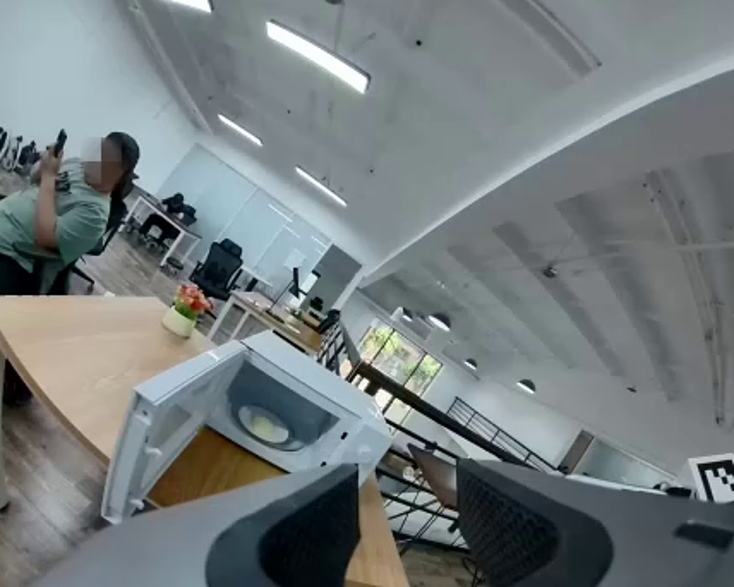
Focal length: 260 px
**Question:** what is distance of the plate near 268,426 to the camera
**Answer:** Maybe 2.2 feet.

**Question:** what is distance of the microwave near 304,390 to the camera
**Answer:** Maybe 2.0 feet.

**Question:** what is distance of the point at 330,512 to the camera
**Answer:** Maybe 0.2 feet.

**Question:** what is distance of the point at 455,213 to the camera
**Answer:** Maybe 5.5 feet.

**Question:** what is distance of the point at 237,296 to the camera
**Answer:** Maybe 7.6 feet.

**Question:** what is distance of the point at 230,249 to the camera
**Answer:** Maybe 11.8 feet.

